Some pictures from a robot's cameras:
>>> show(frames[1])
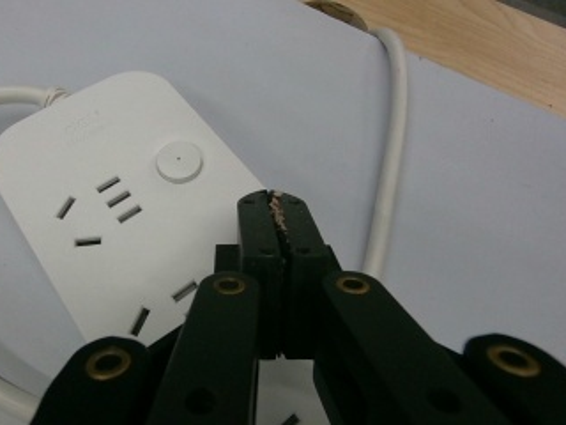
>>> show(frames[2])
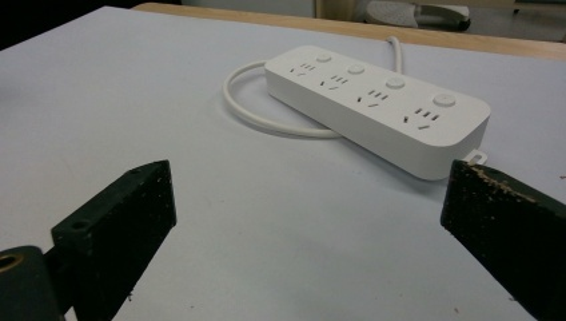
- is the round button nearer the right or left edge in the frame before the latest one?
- left
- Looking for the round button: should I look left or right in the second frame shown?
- right
